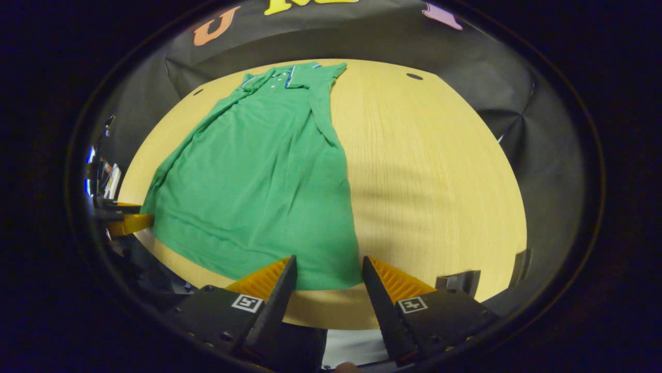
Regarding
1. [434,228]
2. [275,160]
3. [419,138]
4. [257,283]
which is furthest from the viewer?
[419,138]

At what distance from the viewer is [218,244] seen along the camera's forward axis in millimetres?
144

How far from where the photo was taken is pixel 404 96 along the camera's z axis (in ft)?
0.906

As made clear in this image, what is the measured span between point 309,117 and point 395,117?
0.463 ft

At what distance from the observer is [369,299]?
0.408 ft

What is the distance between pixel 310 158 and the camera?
7.66 inches

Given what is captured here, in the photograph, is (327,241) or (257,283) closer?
(257,283)

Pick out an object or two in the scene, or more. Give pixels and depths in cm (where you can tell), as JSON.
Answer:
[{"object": "shirt", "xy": [258, 171], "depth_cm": 18.6}, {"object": "table", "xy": [429, 171], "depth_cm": 18.6}, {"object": "dark bracket", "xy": [458, 282]}]

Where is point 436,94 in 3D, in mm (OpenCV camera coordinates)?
(275, -287, 297)

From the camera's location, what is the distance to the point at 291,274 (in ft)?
0.399

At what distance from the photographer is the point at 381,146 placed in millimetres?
205

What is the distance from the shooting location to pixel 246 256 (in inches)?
5.61

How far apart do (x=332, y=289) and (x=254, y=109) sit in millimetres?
340

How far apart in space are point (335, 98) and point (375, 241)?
0.275 m

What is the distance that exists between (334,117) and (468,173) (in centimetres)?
22.9

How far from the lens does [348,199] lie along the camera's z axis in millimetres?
170

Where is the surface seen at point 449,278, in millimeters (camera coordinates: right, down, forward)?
(117, 99, 112)

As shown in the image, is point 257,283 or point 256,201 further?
point 256,201
